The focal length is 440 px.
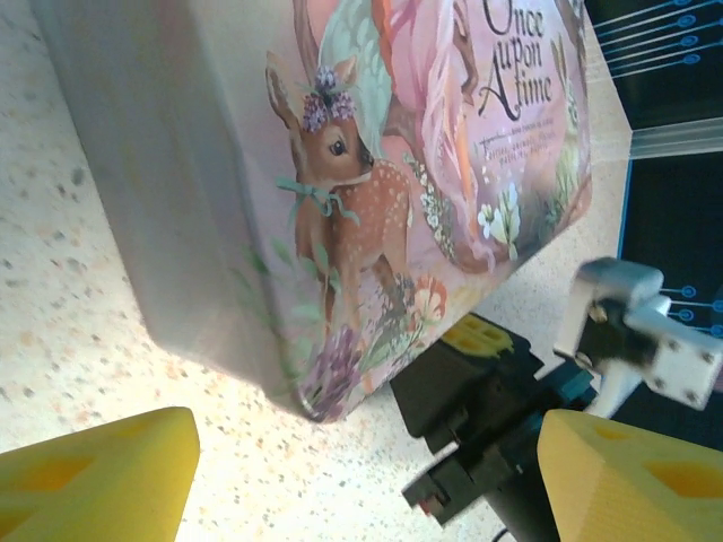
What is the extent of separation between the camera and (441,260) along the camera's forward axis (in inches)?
5.70

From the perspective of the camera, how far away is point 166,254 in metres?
0.12

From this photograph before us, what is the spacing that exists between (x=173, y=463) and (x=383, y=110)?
98mm

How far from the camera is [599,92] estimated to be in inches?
22.54

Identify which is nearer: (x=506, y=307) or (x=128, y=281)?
(x=128, y=281)

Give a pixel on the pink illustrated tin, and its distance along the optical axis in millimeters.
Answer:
(373, 169), 118 millimeters

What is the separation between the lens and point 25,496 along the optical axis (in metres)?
0.06

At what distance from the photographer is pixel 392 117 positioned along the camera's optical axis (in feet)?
0.40

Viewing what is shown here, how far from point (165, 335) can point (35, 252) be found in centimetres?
4.6

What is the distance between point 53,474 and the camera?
0.07 metres

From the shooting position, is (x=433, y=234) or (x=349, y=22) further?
(x=433, y=234)

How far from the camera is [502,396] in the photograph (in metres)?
0.19

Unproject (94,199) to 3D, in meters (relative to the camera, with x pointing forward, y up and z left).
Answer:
(0.145, 0.024, 0.089)

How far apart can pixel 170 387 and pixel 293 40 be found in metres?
0.13

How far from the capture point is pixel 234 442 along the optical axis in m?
0.19

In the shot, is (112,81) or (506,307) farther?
(506,307)

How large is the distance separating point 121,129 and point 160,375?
92mm

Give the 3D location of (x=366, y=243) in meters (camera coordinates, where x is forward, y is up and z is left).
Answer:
(0.117, 0.007, -0.001)
